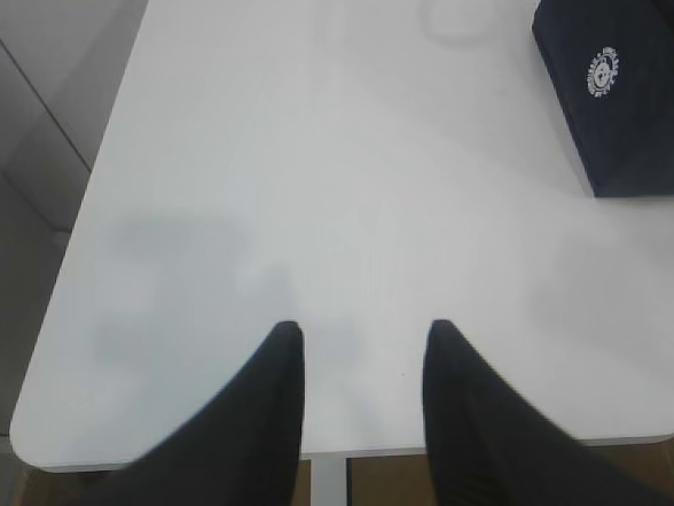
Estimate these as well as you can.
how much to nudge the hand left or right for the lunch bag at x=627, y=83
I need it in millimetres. 179 right
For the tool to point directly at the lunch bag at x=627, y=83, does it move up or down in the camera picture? up
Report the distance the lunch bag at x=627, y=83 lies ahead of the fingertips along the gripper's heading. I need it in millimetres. 287
